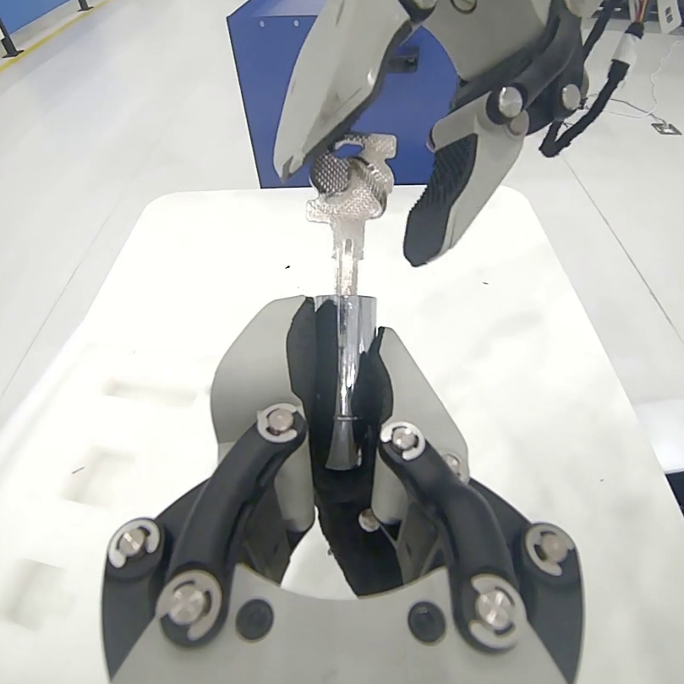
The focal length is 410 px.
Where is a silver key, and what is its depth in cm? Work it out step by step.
Position in the image: (353, 188)
Edges: (307, 209), (378, 216)
Size in the image = sqrt((378 - 307)^2 + (216 - 209)^2) = 71 px
Real size: about 2.0 cm
Distance from the camera = focal length * real size / size in the image = 410 * 2.0 / 71 = 11.5 cm
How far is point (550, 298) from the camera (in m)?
0.481
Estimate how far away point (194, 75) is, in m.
2.603
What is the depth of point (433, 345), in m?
0.443
